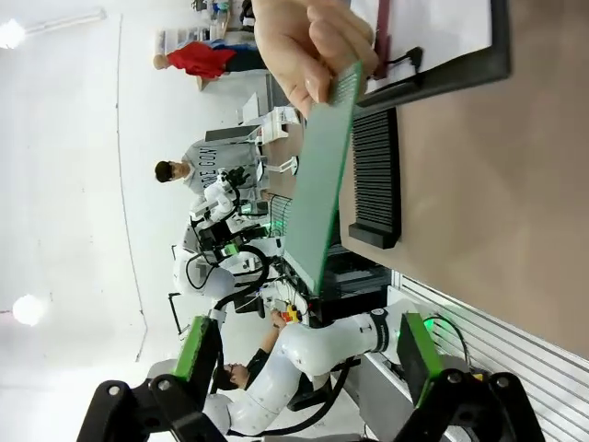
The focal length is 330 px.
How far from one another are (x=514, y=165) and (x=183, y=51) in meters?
3.302

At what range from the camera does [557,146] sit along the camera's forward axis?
0.326 m

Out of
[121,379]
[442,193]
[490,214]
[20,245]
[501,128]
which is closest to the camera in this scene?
[501,128]

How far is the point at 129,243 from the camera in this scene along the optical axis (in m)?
4.728

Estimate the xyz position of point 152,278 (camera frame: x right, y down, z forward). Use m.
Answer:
(-2.317, 0.820, 4.975)

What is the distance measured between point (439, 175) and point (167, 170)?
2.512m

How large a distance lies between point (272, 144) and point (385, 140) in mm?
1733

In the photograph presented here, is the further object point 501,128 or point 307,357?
point 307,357

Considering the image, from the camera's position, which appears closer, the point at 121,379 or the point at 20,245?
the point at 121,379

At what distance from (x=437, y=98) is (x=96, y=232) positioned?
5199 mm

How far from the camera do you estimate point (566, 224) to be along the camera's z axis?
327mm

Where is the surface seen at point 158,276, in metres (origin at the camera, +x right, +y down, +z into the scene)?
(-2.216, 0.791, 5.015)

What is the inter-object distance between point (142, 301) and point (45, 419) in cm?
264.1

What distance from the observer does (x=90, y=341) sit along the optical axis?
4.487 metres

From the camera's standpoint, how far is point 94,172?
4.312 m

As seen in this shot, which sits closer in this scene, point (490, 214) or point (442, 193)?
point (490, 214)

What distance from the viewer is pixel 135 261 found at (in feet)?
15.822

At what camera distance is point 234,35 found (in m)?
3.971

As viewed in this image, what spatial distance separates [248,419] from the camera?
0.766 meters

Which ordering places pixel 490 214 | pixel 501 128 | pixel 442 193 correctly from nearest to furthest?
pixel 501 128 → pixel 490 214 → pixel 442 193

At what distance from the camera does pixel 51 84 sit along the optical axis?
3.727 meters

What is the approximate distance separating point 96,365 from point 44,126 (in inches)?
143.42

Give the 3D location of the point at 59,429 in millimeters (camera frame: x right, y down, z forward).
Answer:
(-2631, 2244, 2493)
